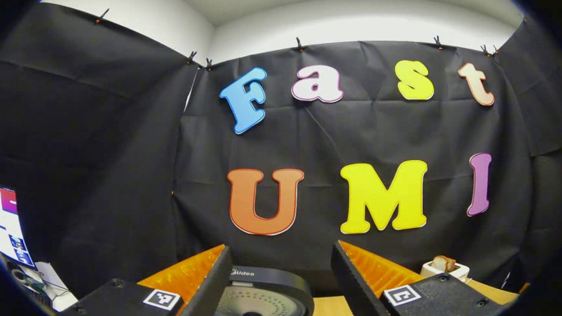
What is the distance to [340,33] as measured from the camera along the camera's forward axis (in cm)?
104.4

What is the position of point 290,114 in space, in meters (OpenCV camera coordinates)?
(0.037, -0.196, 0.793)

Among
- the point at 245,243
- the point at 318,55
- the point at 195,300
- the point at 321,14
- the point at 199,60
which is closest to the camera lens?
the point at 195,300

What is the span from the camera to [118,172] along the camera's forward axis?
2.009 ft

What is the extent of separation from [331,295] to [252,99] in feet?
3.225

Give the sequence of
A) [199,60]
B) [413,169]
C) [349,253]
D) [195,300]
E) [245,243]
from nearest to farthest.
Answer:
[195,300] < [349,253] < [413,169] < [245,243] < [199,60]

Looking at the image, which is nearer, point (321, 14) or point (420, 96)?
point (420, 96)

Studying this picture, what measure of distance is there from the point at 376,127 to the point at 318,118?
0.223 metres

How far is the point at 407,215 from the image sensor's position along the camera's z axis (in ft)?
1.919

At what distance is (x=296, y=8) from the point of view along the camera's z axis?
1196mm

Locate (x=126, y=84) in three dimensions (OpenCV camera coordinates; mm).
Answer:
(-654, -357, 628)

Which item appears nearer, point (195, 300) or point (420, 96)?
point (195, 300)

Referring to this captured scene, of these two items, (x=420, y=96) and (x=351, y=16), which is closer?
(x=420, y=96)

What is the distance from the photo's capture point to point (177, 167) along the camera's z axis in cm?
82.2

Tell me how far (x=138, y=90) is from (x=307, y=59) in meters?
0.783

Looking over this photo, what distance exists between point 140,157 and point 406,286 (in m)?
0.908

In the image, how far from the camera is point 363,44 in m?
0.764

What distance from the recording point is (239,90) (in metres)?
0.887

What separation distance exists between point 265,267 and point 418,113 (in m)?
0.881

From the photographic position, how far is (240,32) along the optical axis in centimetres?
126.5

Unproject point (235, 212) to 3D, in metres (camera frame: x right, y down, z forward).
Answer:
(-0.172, 0.233, 0.734)

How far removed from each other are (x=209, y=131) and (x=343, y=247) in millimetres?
848

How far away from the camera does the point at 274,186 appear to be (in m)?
0.736
